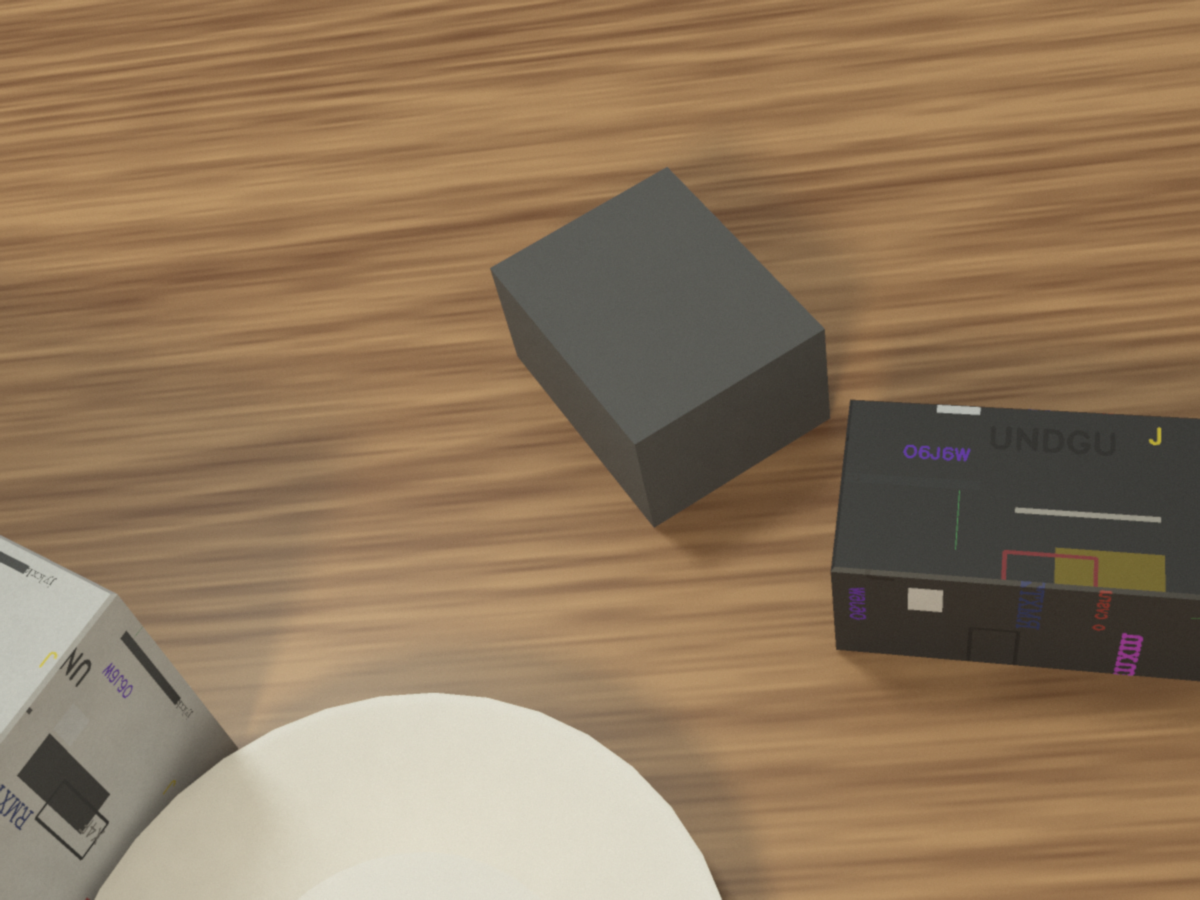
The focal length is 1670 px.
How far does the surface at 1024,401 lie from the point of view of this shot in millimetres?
~409 mm
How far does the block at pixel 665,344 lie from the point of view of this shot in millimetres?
~390 mm
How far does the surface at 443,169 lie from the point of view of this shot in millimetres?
~484 mm
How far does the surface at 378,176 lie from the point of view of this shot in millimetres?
~486 mm
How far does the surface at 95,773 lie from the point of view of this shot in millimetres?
~341 mm
